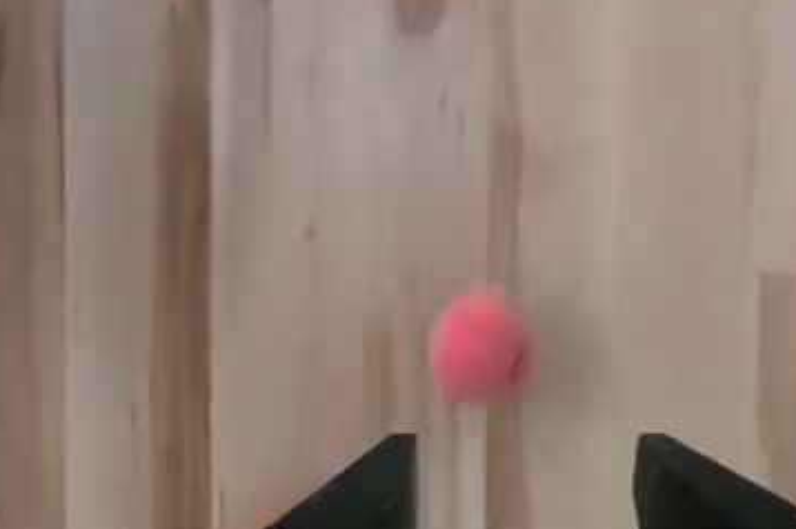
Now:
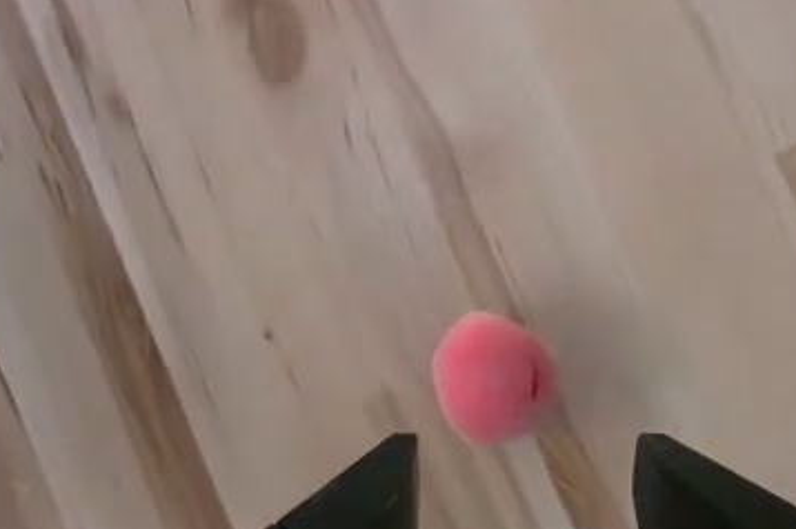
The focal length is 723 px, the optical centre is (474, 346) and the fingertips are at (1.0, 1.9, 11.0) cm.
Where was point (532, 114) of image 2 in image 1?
[595, 152]
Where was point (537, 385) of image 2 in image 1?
[517, 369]
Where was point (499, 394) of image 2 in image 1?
[483, 365]
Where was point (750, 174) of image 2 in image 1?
[735, 278]
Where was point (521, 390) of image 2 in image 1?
[502, 368]
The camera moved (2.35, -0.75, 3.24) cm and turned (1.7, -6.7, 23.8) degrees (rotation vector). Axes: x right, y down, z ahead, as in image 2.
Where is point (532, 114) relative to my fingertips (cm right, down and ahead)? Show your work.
Same point in image 1: (595, 152)
Lens distortion: small
With the camera's turn undone = (595, 152) rotated by (-1.7, 6.7, -23.8) degrees = (594, 121)
Disparity in x = 594 - 532 = 62 px
Pixels from centre = 594 - 474 = 120 px
Depth = (focal length · move right - pixels from centre · move ahead) / disparity = (723 · 2.35 - 120 · 3.24) / 62 = (1699.05 - 388.8) / 62 = 1310.25 / 62 = 21.1 cm
Right of the camera = (x - centre x) · depth / focal length = (532 - 474) · 21.1 / 723 = 1.7 cm
Down from the camera = (y - centre y) · depth / focal length = (114 - 346) · 21.1 / 723 = -6.8 cm
From the fingertips = (right, down, depth) - fingertips = (1.7, -6.8, 21.1) - (1.0, 1.9, 11.0) = (0.7, -8.7, 10.1) cm
Between the fingers? no
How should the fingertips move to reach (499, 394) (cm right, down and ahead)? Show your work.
Same point in image 1: (483, 365)
Lens distortion: small
With the camera's turn undone = (483, 365) rotated by (-1.7, 6.7, -23.8) degrees = (577, 363)
Disparity in x = 577 - 499 = 78 px
Pixels from centre = 577 - 474 = 103 px
Depth = (focal length · move right - pixels from centre · move ahead) / disparity = (723 · 2.35 - 103 · 3.24) / 78 = (1699.05 - 333.72) / 78 = 1365.33 / 78 = 17.5 cm
Right of the camera = (x - centre x) · depth / focal length = (499 - 474) · 17.5 / 723 = 0.6 cm
Down from the camera = (y - centre y) · depth / focal length = (394 - 346) · 17.5 / 723 = 1.2 cm
From the fingertips = (right, down, depth) - fingertips = (0.6, 1.2, 17.5) - (1.0, 1.9, 11.0) = (-0.4, -0.7, 6.5) cm
Between the fingers? no
